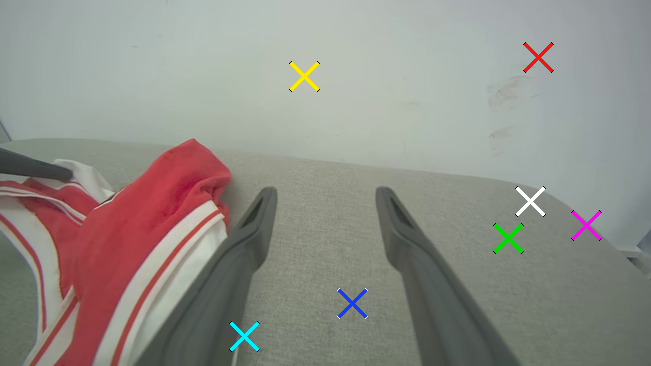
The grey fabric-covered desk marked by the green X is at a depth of 275 millimeters.
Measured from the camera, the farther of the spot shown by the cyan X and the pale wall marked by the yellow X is the pale wall marked by the yellow X.
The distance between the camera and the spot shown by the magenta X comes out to 319 millimeters.
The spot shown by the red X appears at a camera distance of 466 millimeters.
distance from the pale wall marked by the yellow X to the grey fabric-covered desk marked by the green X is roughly 473 millimeters
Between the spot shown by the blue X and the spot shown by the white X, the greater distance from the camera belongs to the spot shown by the white X.
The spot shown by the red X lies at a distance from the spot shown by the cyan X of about 660 millimeters.
